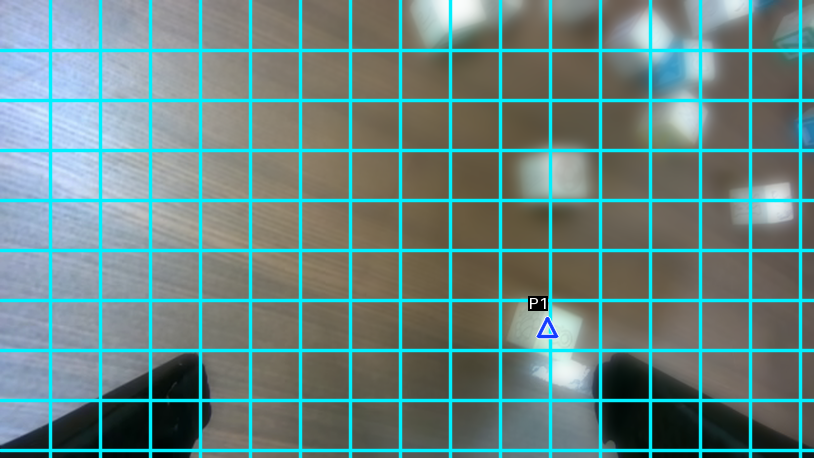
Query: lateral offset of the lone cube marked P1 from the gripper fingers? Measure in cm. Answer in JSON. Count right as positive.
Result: {"right_cm": 8.5}
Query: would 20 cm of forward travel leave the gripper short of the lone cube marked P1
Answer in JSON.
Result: {"answer": false}
